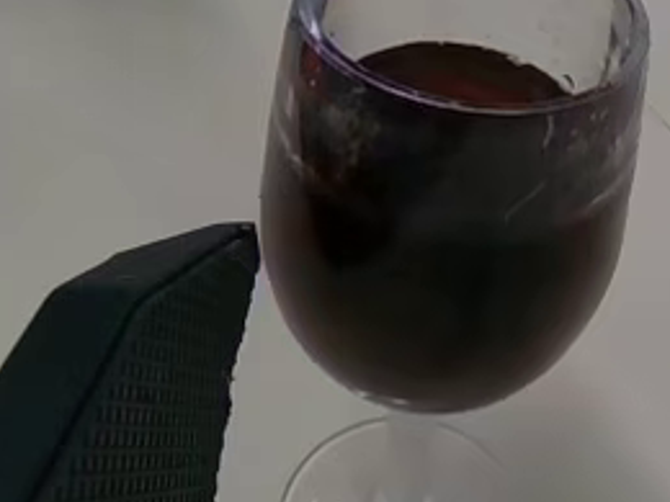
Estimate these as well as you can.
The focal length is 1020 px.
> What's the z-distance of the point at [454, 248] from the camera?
0.164 meters
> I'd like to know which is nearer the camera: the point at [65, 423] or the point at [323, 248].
the point at [65, 423]
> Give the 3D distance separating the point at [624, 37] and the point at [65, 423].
0.125 meters
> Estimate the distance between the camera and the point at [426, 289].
0.170 meters
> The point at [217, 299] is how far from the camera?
0.095 meters
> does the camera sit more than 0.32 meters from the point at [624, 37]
no
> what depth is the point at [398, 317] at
0.176 meters
